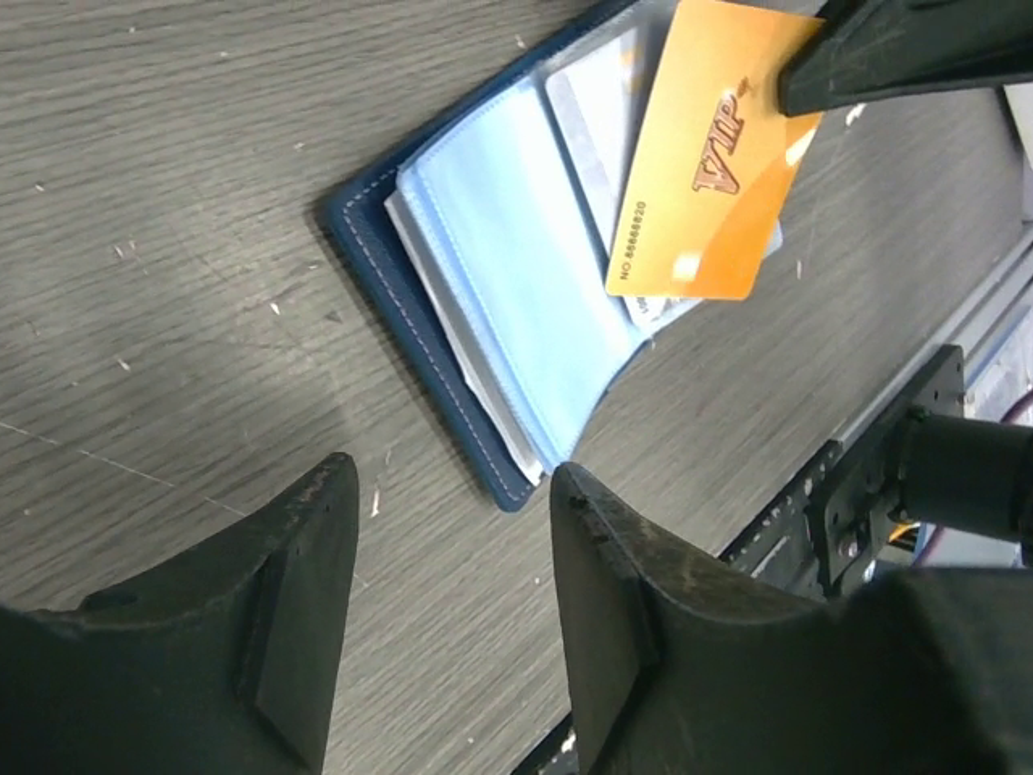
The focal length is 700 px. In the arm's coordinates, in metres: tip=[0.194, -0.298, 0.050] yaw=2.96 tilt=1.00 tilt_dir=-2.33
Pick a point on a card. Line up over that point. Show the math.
Card: at (722, 146)
Going straight down, the gripper lands at: (359, 451)
Offset right in the picture ≈ 0.100 m
Offset up in the picture ≈ 0.085 m
Picture right, in the arm's axes = (cos(yaw), sin(yaw)) = (cos(2.96), sin(2.96)) = (-0.984, 0.181)
Picture up, in the arm's axes = (-sin(yaw), cos(yaw)) = (-0.181, -0.984)
Move = offset right × picture right + offset up × picture up = 0.100 × (-0.984, 0.181) + 0.085 × (-0.181, -0.984) = (-0.114, -0.066) m
Target = tip + move = (0.194, -0.298) + (-0.114, -0.066) = (0.080, -0.364) m
Distance to move = √((-0.114)² + (-0.066)²) = 0.132 m
Already lined up (within 0.02 m)? 0.132 ≥ 0.02, so no
